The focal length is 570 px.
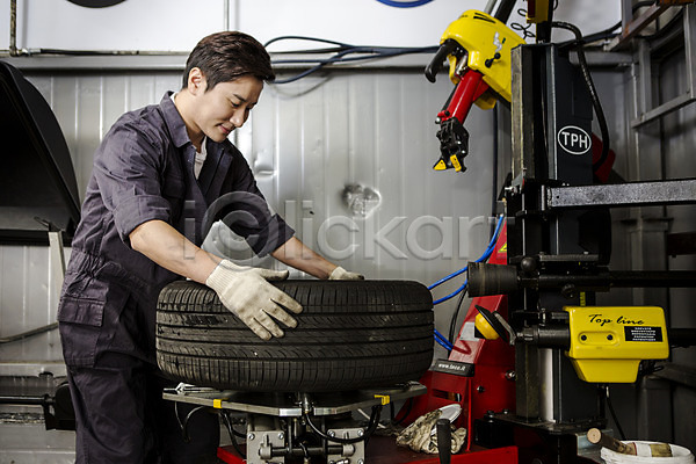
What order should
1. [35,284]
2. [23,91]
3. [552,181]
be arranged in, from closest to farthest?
[552,181] → [23,91] → [35,284]

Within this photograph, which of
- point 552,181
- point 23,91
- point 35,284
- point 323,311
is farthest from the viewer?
point 35,284

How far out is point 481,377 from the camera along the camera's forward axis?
5.25 feet

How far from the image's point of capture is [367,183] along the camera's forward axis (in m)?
2.35

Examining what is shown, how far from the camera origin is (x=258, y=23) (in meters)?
2.33

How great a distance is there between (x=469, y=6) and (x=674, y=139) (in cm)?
96

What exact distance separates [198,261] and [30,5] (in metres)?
1.80

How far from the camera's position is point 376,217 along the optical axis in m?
2.35

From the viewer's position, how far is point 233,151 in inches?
72.7

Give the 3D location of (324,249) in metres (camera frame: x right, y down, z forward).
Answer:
(-0.10, 0.07, 2.34)

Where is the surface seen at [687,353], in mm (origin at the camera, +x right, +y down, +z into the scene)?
(1225, 438, 2051)

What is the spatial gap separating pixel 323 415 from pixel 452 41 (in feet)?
4.17

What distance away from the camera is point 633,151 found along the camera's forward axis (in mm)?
2318

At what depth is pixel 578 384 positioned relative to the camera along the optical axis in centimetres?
146

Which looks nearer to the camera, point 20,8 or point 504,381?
point 504,381

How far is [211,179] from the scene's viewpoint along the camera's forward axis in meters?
1.75

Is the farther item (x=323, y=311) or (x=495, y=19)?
(x=495, y=19)

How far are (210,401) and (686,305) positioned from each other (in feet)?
5.80

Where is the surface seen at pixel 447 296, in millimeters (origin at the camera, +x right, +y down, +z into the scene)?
(406, 264, 2328)

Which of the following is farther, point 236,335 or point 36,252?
point 36,252

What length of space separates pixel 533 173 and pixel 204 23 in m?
1.55

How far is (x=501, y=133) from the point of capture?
235cm

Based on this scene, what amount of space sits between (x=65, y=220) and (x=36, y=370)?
23.7 inches
